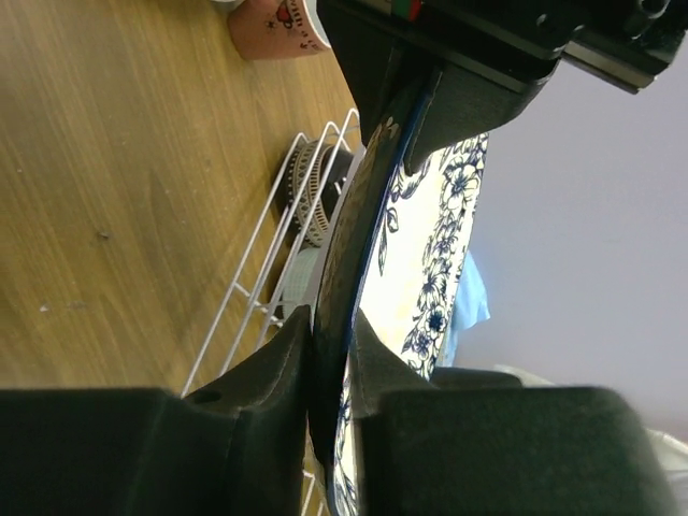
Prompt: From the camera's viewpoint, is pixel (72,223) closer in than pixel (576,182)? Write 1 for yes and 0 for no.
Response: 1

Prompt: How far back from the lens is pixel (123,154)? Tell me briefly.
Response: Estimated at 11.2 in.

Prompt: Which lies at a shorter distance from the camera: pixel (469,49) or pixel (266,92)? Answer in a sentence.
Response: Pixel (469,49) is the nearer one.

Prompt: Pick the farther one: pixel (423,173) or pixel (505,104). Answer in a sentence.
Response: My answer is pixel (423,173).

Prompt: Any idea how far pixel (423,173) is from pixel (123,154)? Tell me briefly.
Response: About 8.2 in apart.

Prompt: How far do you reckon pixel (266,92) is from pixel (72,223)? Tell me briefly.
Response: About 9.4 in, straight-line.

